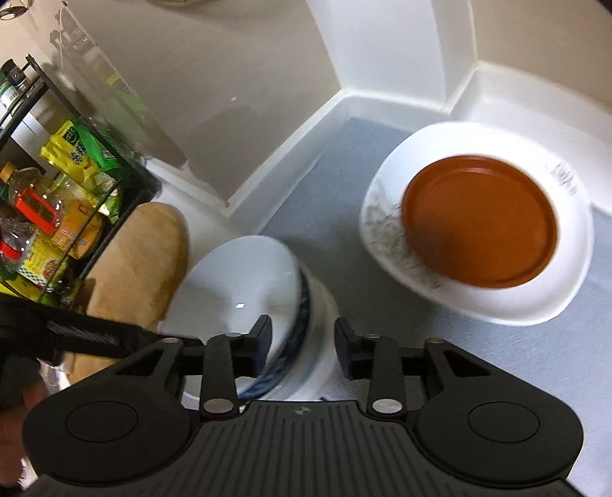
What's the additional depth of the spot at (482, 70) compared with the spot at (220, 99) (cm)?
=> 3.7 cm.
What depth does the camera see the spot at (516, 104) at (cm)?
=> 27.1 cm.
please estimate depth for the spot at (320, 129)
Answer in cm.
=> 33.1 cm.
